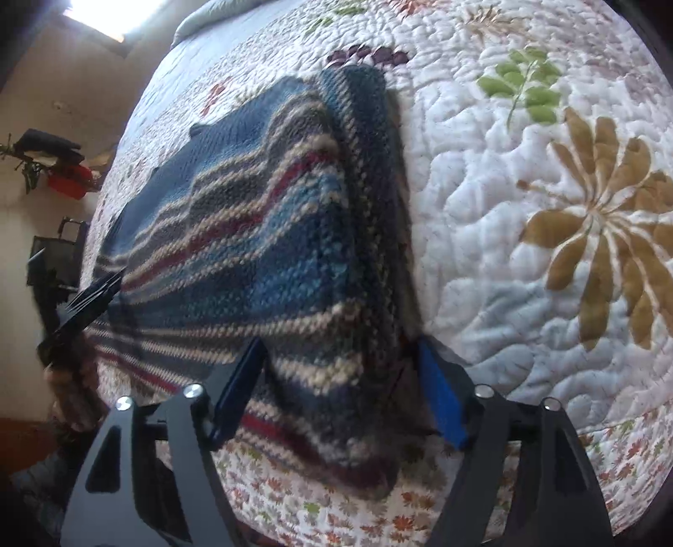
Query: In terms of distance to the camera, which is greater: the quilt near (547,210) or the sweater near (252,227)?
Result: The sweater.
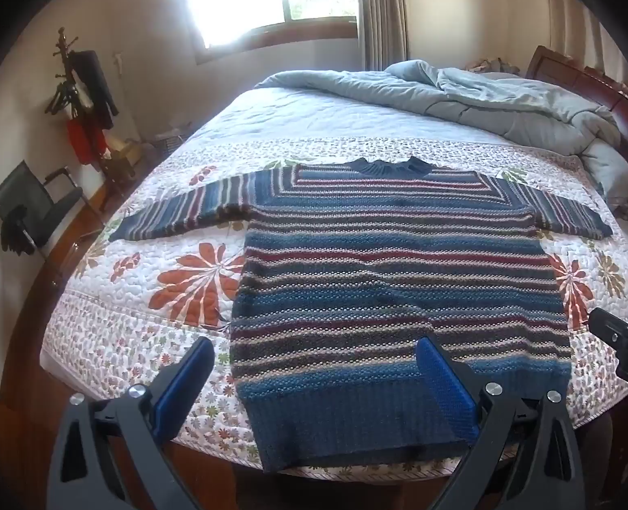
Query: In terms of distance to the camera, which is greater: the spot at pixel (221,154) or the spot at pixel (216,275)?
Result: The spot at pixel (221,154).
